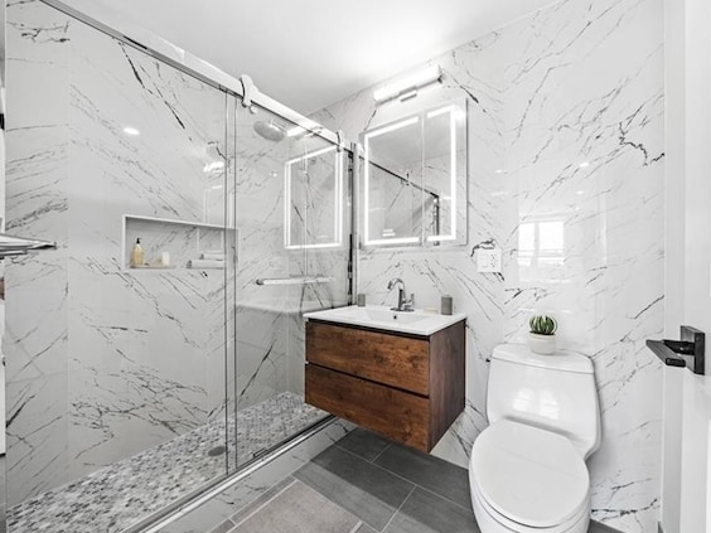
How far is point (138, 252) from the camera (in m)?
1.799
